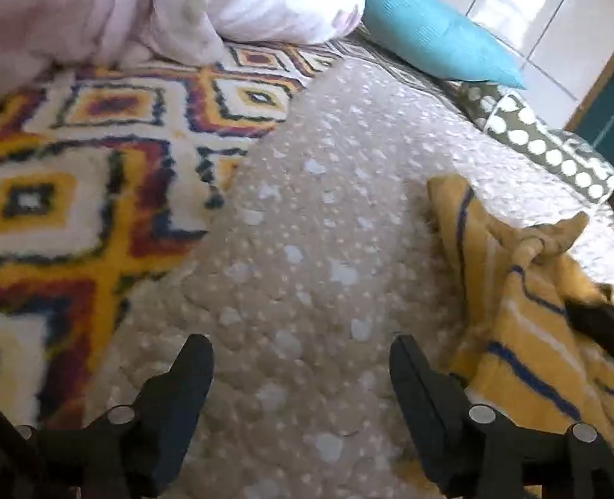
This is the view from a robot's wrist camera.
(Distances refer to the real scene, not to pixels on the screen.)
Q: dist the spot at pixel (300, 409) to the spot at pixel (54, 97)?
A: 270 mm
Q: how far away is the spot at pixel (78, 312) from the spot at pixel (178, 207)
A: 80 mm
Q: How far does the spot at pixel (178, 207) lie from the point of view of this shot?
A: 187 mm
Q: Please report the distance between the lens and the spot at pixel (78, 312).
A: 129 mm
Q: Find the distance between the spot at pixel (279, 151) and the camera.
A: 260 mm
